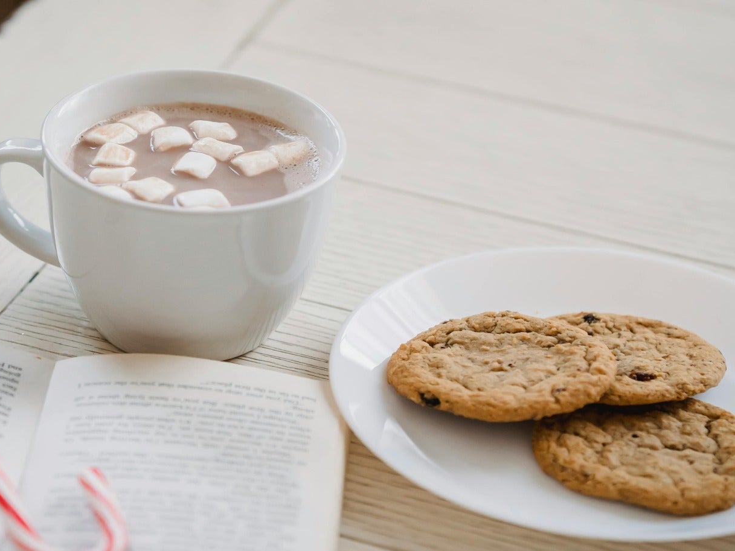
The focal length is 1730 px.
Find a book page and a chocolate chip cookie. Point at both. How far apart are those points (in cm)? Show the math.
Book page: pixel (184, 514), depth ~ 59.4 cm
Chocolate chip cookie: pixel (502, 366), depth ~ 64.4 cm
Gap in the image plane ~ 12.4 cm
Depth gap = 64.4 - 59.4 = 5.0 cm
Distance = sqrt(gap in the image plane**2 + depth gap**2) = sqrt(12.4**2 + 5.0**2) = 13.4 cm
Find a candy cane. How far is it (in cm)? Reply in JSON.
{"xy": [10, 495], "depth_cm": 59.0}
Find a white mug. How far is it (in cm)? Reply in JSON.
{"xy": [161, 241], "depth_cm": 63.5}
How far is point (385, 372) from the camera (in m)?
0.659
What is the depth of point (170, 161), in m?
0.676
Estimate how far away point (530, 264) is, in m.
0.725
